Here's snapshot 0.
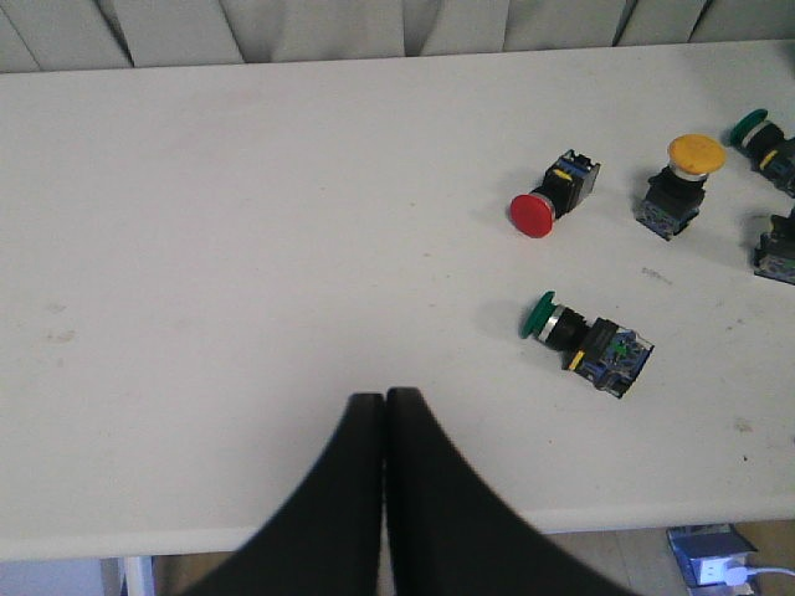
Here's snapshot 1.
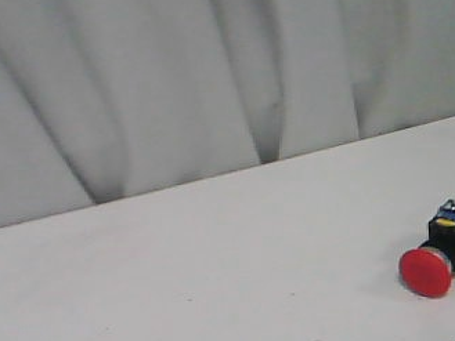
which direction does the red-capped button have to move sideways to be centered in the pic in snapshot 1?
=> left
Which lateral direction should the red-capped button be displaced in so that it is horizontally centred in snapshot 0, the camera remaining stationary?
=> left
